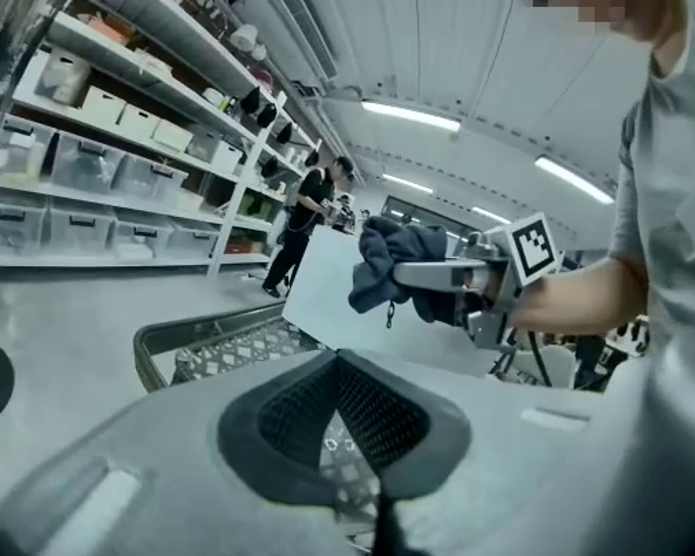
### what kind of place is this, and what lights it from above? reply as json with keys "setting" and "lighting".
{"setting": "indoor workshop or storage room", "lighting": "long ceiling lights"}

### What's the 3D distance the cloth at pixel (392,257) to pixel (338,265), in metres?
Approximately 0.23 m.

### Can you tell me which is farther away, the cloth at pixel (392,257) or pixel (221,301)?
Pixel (221,301).

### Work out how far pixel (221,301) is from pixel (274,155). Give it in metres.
Approximately 1.56 m.

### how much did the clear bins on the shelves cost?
can't tell from the photo

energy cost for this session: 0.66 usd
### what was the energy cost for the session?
0.66 usd

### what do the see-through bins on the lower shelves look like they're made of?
clear plastic

